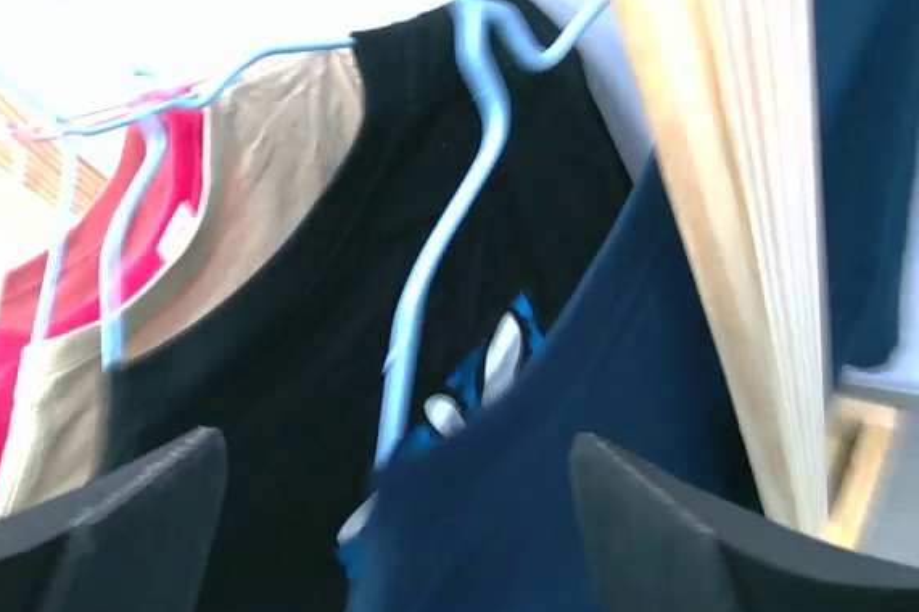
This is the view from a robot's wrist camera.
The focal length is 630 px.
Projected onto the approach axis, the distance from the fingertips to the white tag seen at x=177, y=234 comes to 19.6 cm.
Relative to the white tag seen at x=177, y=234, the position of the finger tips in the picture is lower.
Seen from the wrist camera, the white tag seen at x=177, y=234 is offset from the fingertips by 12.4 cm left.
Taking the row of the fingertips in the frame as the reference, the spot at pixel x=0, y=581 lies below it.
